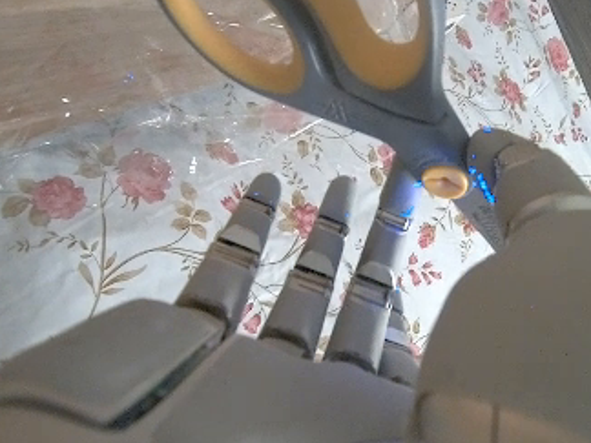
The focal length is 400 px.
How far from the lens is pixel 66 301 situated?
473 mm

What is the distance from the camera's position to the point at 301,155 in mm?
632

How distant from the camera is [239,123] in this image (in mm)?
617

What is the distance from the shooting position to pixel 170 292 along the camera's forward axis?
51.1cm

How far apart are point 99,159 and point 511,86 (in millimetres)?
789

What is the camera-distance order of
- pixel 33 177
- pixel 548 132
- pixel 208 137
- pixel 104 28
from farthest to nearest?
pixel 548 132, pixel 208 137, pixel 33 177, pixel 104 28

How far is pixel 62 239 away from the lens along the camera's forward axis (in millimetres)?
492

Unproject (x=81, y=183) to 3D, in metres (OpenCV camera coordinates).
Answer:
(-0.229, -0.035, 0.526)

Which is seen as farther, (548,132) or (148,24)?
(548,132)

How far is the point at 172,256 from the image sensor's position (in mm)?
527

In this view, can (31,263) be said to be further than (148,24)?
Yes

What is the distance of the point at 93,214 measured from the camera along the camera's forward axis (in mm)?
514

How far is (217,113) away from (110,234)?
206 millimetres

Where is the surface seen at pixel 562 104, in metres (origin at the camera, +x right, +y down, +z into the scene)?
(0.634, -0.261, 0.879)

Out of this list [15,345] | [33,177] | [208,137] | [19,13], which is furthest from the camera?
[208,137]

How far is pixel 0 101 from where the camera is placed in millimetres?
408

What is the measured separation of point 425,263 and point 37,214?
0.506 metres

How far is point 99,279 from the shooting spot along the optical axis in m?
0.490

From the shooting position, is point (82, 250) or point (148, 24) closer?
point (148, 24)

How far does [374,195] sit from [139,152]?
0.326 m

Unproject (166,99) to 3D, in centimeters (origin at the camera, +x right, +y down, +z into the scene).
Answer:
(-14.5, -13.3, 55.5)

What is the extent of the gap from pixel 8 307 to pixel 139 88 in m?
0.240

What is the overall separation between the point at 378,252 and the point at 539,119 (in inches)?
35.90
